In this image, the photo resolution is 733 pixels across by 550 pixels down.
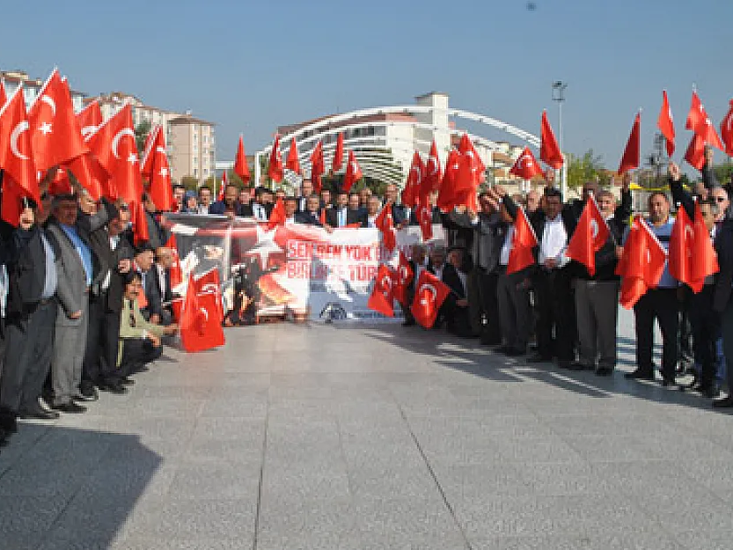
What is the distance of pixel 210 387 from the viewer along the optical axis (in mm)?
8286

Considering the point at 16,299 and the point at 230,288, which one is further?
the point at 230,288

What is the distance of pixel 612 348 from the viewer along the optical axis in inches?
361

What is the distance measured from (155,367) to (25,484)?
4.23m

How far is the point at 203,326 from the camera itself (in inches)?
395

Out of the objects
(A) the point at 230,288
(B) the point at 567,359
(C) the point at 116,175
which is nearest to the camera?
(C) the point at 116,175

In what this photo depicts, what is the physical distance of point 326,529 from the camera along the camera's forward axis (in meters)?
4.50

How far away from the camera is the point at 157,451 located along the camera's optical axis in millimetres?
5969

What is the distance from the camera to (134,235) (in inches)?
363

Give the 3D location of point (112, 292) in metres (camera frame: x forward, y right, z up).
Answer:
(8.02, -2.49, -0.17)

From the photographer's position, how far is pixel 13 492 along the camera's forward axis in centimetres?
502

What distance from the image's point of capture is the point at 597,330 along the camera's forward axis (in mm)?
9411

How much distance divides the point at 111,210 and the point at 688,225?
218 inches

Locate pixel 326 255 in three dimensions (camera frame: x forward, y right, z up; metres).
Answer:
(13.48, -0.66, 0.31)

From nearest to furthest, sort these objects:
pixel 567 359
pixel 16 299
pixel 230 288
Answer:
1. pixel 16 299
2. pixel 567 359
3. pixel 230 288

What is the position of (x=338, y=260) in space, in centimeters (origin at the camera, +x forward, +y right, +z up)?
(1352, -46, 23)

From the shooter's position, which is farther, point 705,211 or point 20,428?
point 705,211

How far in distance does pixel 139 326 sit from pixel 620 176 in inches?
229

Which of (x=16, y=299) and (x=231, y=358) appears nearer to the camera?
(x=16, y=299)

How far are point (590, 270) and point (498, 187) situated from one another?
216 cm

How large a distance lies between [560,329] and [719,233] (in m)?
2.33

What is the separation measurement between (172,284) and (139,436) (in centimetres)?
544

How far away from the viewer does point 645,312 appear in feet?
28.8
